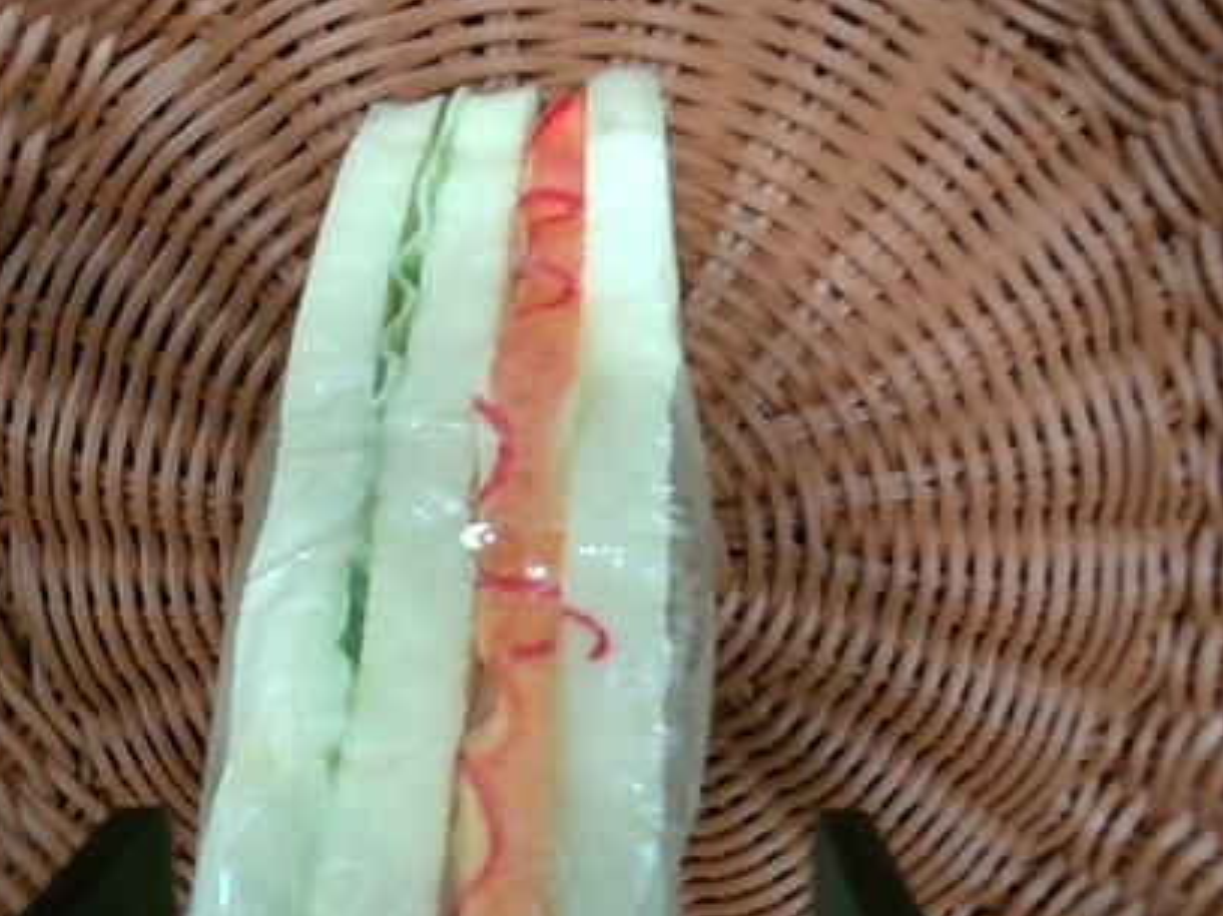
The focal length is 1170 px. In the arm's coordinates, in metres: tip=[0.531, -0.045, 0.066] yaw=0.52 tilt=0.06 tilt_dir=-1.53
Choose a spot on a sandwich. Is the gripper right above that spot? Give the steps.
Sandwich: at (464, 689)
Spot straight below the gripper: (501, 836)
Offset right in the picture ≈ 0.000 m
Offset up in the picture ≈ 0.036 m
Picture right, in the arm's axes = (cos(yaw), sin(yaw)) = (cos(0.52), sin(0.52)) = (0.868, 0.497)
Picture up, in the arm's axes = (-sin(yaw), cos(yaw)) = (-0.497, 0.868)
Move = offset right * picture right + offset up * picture up = 0.000 * (0.868, 0.497) + 0.036 * (-0.497, 0.868) = (-0.018, 0.031) m
New position = tip + move = (0.531, -0.045) + (-0.018, 0.031) = (0.513, -0.014) m
Length of the move = sqrt((-0.018)^2 + 0.031^2) = 0.036 m
Lined up (within 0.02 m)? 0.036 >= 0.02, so no
